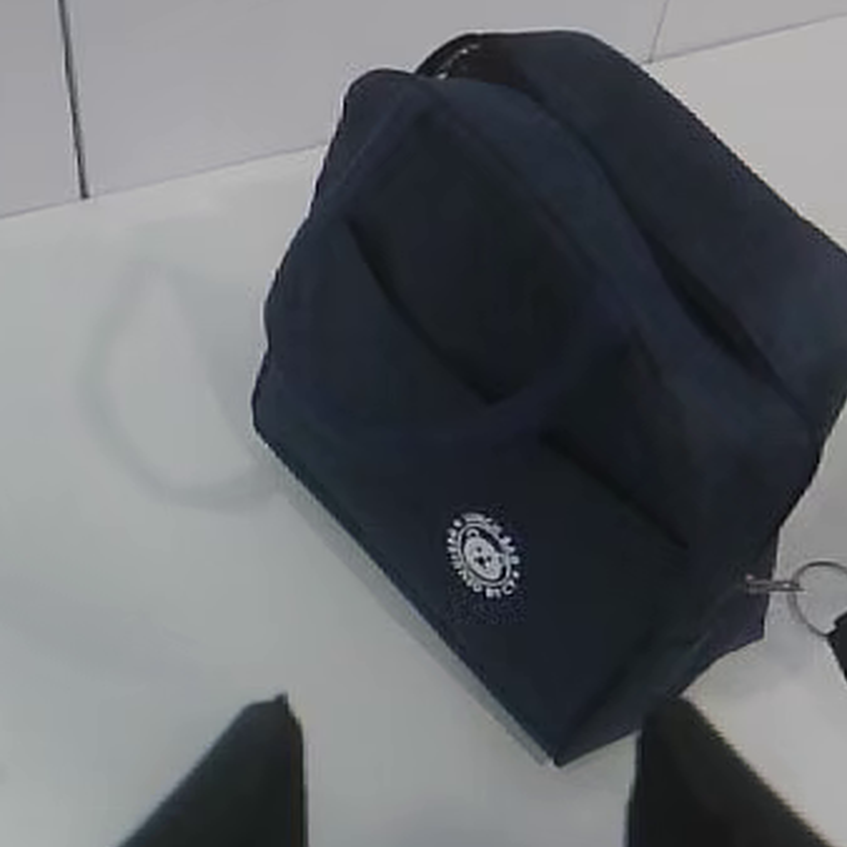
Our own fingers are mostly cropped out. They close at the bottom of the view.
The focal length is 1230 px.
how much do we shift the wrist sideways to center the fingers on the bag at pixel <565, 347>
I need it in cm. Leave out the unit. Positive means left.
-3.1
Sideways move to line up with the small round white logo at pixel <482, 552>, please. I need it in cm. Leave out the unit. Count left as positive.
-0.8
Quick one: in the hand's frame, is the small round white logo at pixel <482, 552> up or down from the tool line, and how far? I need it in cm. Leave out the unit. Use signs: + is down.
10.7
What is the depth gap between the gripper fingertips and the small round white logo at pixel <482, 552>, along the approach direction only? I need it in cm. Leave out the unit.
28.9
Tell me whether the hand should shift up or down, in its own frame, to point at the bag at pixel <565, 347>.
down
